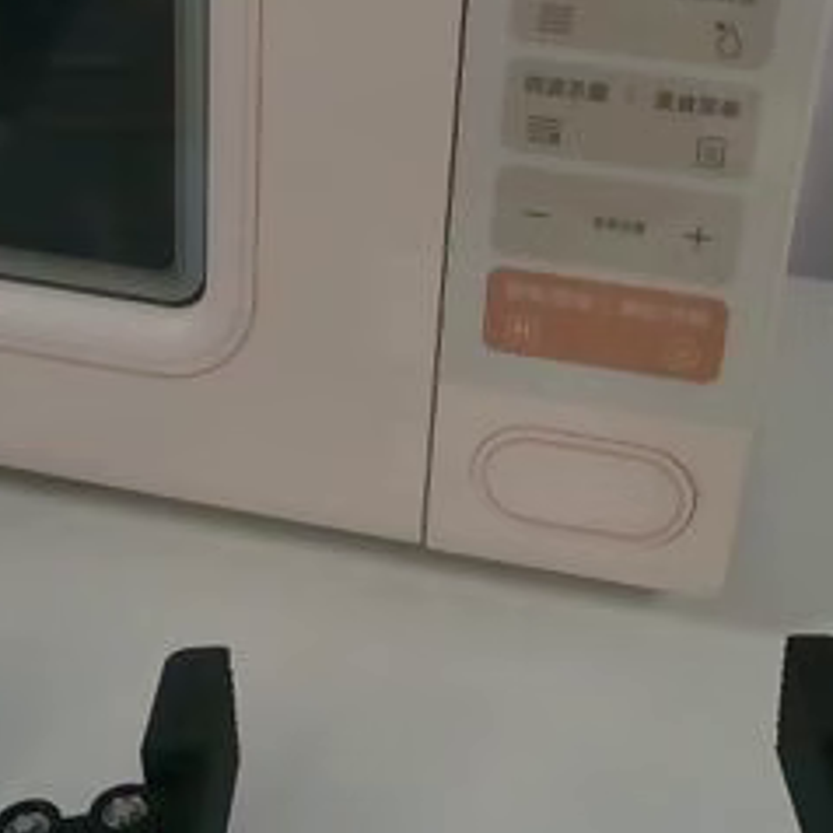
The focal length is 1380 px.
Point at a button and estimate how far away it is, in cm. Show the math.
Location: (572, 481)
Endpoints: (474, 464), (690, 504)
Size in the image = sqrt((690 - 474)**2 + (504 - 464)**2) = 220 px
Real size ~ 5.7 cm
Depth = focal length * real size / size in the image = 1380 * 5.7 / 220 = 35.8 cm
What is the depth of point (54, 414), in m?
0.384
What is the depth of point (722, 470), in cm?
34.8
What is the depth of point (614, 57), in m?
0.314
